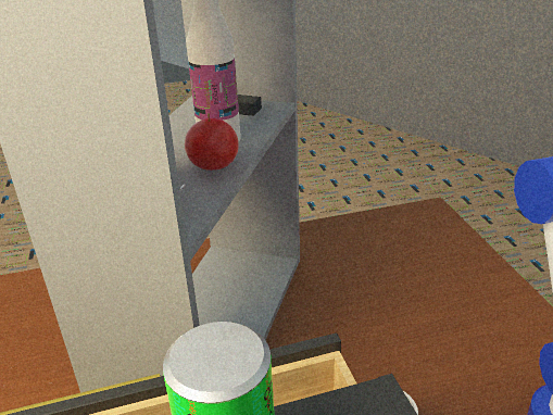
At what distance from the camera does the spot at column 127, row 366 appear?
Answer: The spot at column 127, row 366 appears at a camera distance of 68 cm.
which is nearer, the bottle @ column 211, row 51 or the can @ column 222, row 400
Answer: Of the two, the bottle @ column 211, row 51 and the can @ column 222, row 400, the one nearest the camera is the can.
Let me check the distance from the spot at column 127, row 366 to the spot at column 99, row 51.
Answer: Measured point to point, the spot at column 127, row 366 and the spot at column 99, row 51 are 38 cm apart.
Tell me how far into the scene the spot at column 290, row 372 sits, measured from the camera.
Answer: From where the picture was taken, the spot at column 290, row 372 is about 53 cm away.
